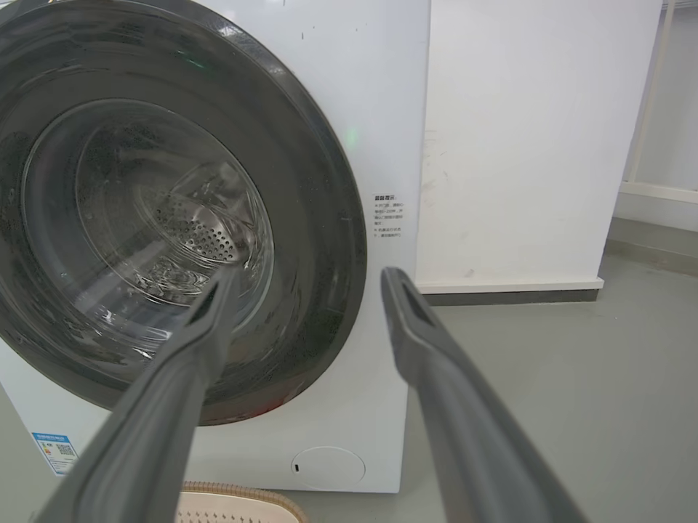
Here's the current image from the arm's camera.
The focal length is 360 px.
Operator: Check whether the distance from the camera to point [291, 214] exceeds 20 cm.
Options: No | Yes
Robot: Yes
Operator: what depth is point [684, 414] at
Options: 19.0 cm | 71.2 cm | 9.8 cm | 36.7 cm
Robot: 71.2 cm
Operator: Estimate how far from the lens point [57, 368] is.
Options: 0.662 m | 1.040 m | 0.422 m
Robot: 0.422 m
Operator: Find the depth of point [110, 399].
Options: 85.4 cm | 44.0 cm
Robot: 44.0 cm
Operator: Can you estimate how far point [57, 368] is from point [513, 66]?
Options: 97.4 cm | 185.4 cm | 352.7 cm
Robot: 97.4 cm
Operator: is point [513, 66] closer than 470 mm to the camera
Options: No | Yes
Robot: No
